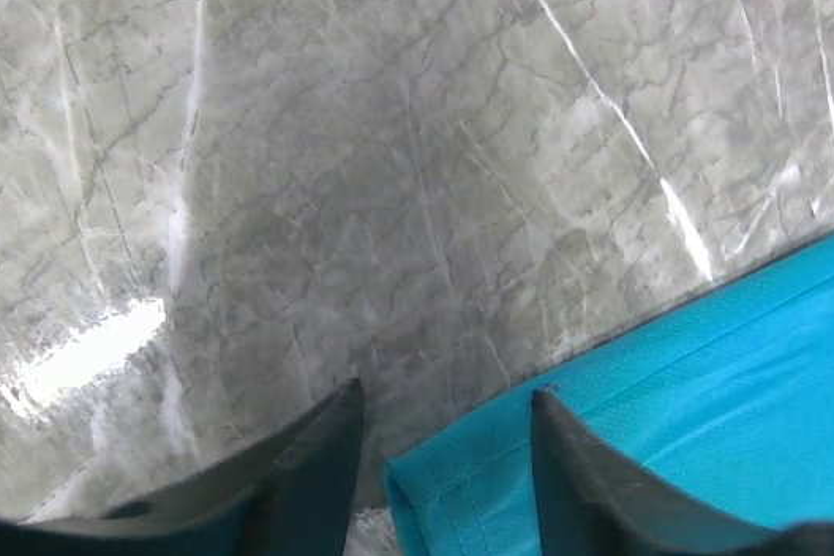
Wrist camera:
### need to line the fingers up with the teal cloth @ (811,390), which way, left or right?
right

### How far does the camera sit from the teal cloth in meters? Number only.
0.199

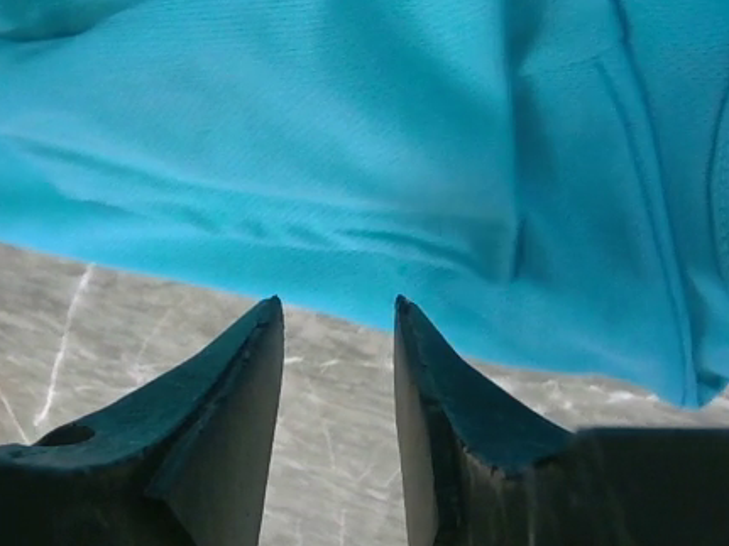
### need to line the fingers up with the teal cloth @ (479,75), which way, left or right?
right

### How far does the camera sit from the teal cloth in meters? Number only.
0.127

